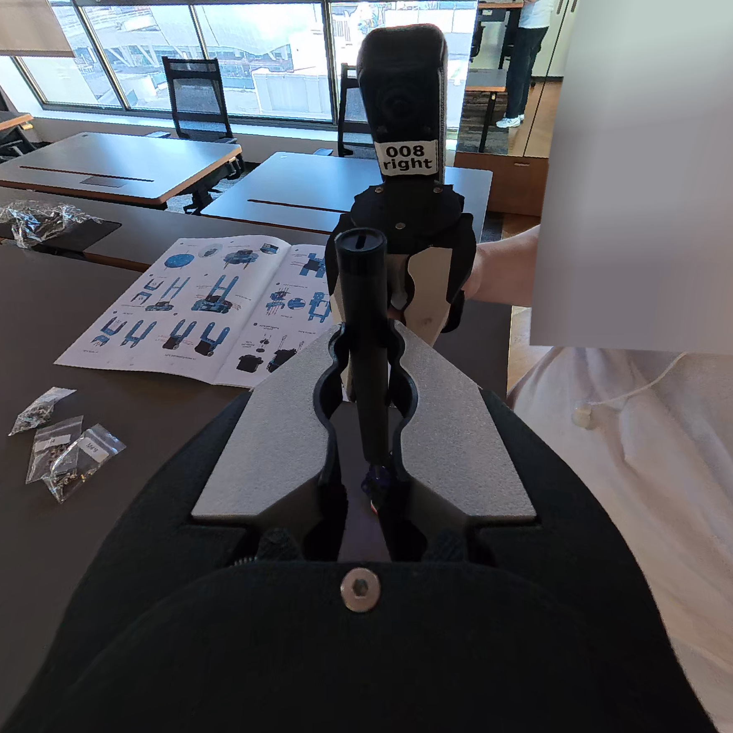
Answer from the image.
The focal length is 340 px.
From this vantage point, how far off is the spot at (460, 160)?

It's roughly 246.5 centimetres from the lens.

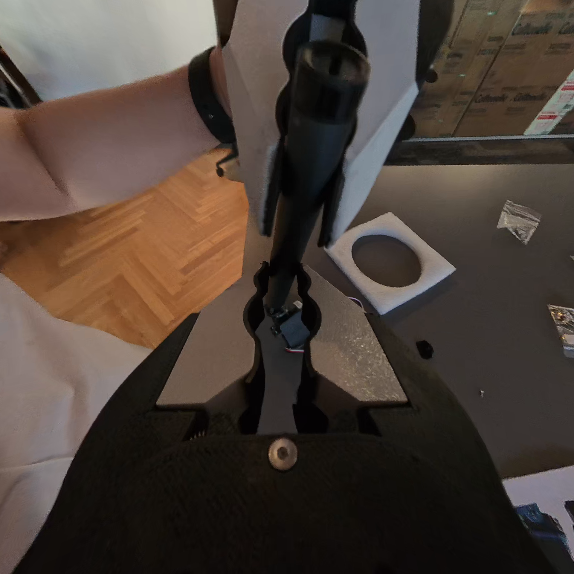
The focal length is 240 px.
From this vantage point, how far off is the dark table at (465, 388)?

It's roughly 23.7 centimetres from the lens.

